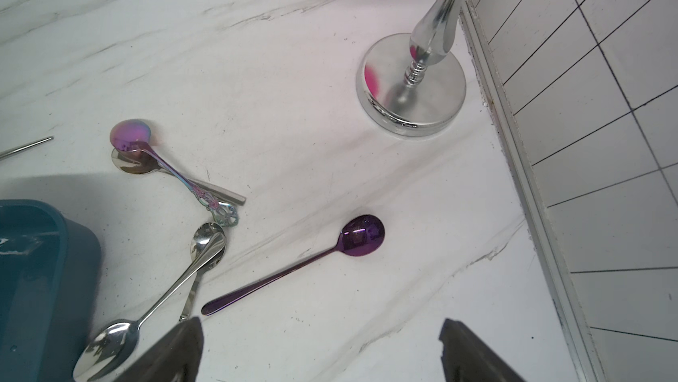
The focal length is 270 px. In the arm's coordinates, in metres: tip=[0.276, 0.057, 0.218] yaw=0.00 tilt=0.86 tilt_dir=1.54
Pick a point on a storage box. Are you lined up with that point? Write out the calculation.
Storage box: at (9, 274)
Going straight down, the gripper lands at: (314, 314)
Offset right in the image ≈ -0.322 m
Offset up in the image ≈ 0.033 m
Image right, in the arm's axes = (cos(yaw), sin(yaw)) = (cos(0.00), sin(0.00)) = (1.000, 0.000)
Image up, in the arm's axes = (-sin(yaw), cos(yaw)) = (0.000, 1.000)
Move = offset right · image right + offset up · image up = -0.322 · (1.000, 0.000) + 0.033 · (0.000, 1.000) = (-0.322, 0.033) m
Target = tip + move = (0.276, 0.057) + (-0.322, 0.033) = (-0.046, 0.090) m
Length of the move = √((-0.322)² + 0.033²) = 0.324 m
Lined up (within 0.02 m)? 0.324 ≥ 0.02, so no
